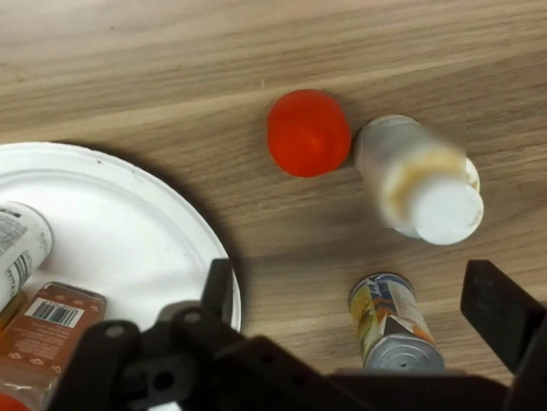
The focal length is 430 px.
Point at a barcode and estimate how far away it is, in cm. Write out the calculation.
Location: (57, 313)
Endpoints: (31, 306), (78, 319)
Size in pixels = sqrt((78 - 31)**2 + (319 - 306)**2) = 49 px
Real size ~ 3.0 cm
Distance = focal length * real size / size in pixels = 430 * 3.0 / 49 = 26.3 cm
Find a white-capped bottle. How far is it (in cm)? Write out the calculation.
Location: (421, 181)
Endpoints: (388, 225), (444, 141)
Size in pixels = sqrt((444 - 388)**2 + (225 - 141)**2) = 101 px
Real size ~ 4.2 cm
Distance = focal length * real size / size in pixels = 430 * 4.2 / 101 = 17.9 cm
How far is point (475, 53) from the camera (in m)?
0.230
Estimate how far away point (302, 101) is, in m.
0.210
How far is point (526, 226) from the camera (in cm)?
27.1
